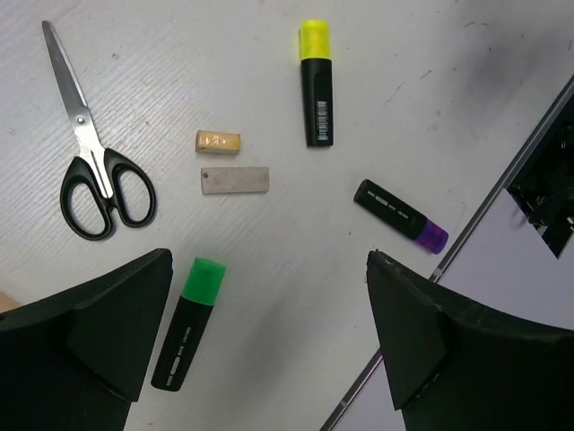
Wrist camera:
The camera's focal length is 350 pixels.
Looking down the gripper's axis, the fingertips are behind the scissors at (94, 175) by 10.4 centimeters.
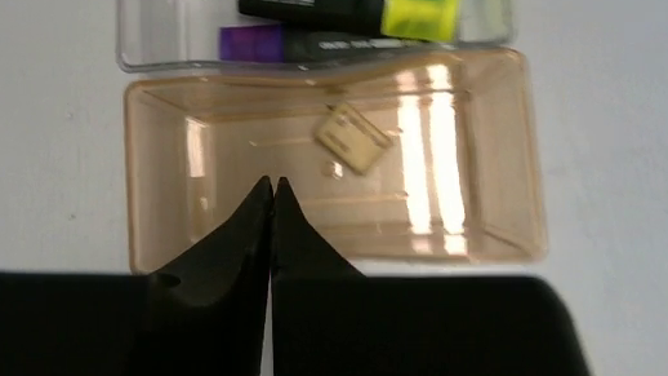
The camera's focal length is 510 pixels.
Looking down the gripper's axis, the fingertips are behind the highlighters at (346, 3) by 11.7 centimeters.
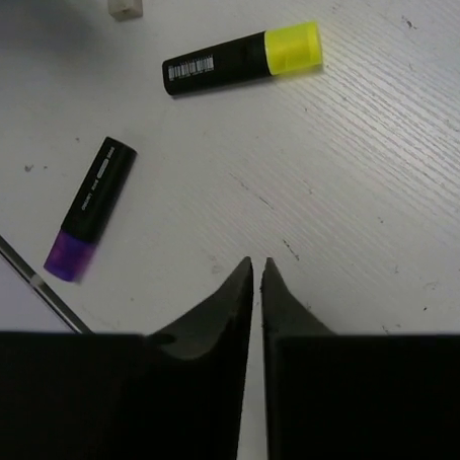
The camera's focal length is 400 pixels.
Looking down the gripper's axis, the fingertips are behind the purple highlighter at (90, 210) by 9.6 centimeters.
